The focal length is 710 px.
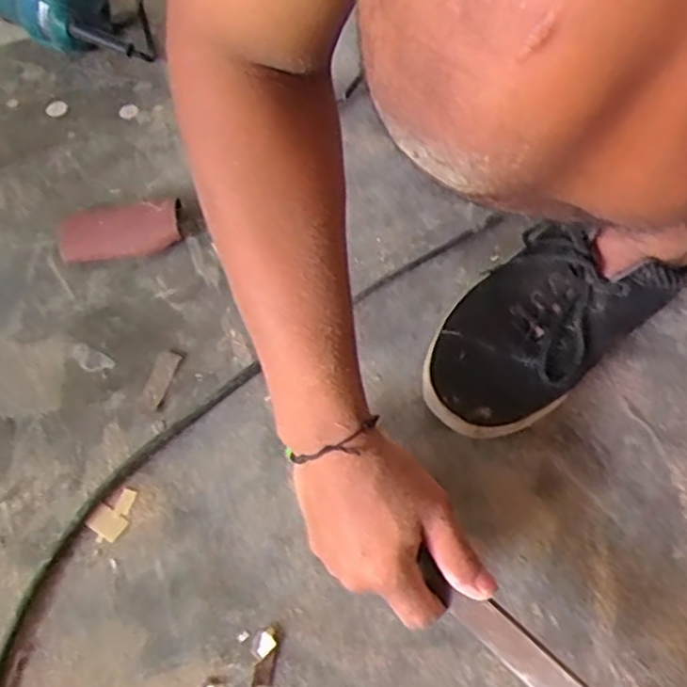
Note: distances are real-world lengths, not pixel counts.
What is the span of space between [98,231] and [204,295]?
10.3cm

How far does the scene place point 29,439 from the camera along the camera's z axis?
524 millimetres

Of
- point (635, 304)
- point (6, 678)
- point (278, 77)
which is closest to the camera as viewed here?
point (278, 77)

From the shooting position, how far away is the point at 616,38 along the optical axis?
183 millimetres

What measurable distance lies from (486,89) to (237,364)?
38.9 centimetres

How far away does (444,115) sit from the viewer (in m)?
0.215

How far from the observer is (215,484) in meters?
0.507

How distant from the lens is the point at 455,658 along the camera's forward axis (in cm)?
43.8

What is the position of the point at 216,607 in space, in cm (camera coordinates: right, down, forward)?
(-8.2, 17.0, 45.9)

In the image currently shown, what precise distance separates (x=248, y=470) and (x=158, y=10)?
0.631 meters

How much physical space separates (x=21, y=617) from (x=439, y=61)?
0.437 m

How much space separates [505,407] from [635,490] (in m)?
0.105

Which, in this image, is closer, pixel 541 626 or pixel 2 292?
pixel 541 626

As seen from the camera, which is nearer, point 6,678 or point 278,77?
point 278,77

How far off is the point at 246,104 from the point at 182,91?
37 millimetres

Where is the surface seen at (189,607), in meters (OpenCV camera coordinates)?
(-0.100, 0.171, 0.460)

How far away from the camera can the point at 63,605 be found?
1.518 feet

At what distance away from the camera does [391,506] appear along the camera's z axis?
395 mm

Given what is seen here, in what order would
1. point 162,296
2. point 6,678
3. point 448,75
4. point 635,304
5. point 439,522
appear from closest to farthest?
point 448,75, point 439,522, point 6,678, point 635,304, point 162,296

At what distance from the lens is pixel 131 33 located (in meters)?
0.784

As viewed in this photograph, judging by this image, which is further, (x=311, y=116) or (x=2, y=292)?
(x=2, y=292)

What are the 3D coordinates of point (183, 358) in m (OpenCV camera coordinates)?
(-0.127, 0.012, 0.568)

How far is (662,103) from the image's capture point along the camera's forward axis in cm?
21.0
